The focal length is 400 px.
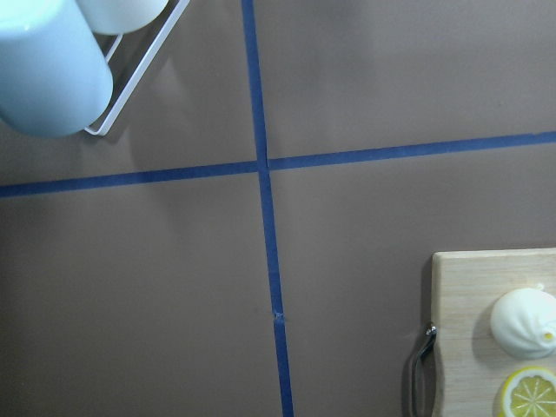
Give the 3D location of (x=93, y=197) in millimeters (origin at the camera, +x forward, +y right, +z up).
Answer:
(357, -164, 11)

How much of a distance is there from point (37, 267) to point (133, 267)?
87 mm

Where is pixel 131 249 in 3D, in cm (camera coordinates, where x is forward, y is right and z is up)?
(36.2, -13.1, -3.6)

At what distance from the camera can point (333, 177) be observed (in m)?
0.36

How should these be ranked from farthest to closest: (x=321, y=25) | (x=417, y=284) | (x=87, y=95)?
(x=417, y=284), (x=321, y=25), (x=87, y=95)

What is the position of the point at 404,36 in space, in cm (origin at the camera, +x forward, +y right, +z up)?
(34.3, 10.8, 14.8)

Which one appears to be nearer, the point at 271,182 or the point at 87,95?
the point at 87,95

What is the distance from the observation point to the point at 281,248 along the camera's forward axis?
36.2cm

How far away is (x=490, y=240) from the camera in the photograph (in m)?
0.36

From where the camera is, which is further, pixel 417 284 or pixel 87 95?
pixel 417 284

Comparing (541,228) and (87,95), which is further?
(541,228)

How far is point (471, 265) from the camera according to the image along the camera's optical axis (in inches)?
13.62

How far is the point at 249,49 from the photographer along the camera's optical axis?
34.4 cm

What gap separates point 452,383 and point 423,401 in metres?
0.04

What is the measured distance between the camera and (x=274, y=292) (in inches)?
14.42

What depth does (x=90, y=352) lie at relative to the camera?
37.2 cm

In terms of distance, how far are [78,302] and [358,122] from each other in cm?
29.9

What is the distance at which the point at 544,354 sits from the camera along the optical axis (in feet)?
1.04

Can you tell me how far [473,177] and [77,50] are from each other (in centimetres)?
31.8

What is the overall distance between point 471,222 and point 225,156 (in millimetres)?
226

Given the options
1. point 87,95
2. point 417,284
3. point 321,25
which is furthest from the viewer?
point 417,284

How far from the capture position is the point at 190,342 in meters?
0.37

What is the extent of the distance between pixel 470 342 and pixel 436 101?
0.21m
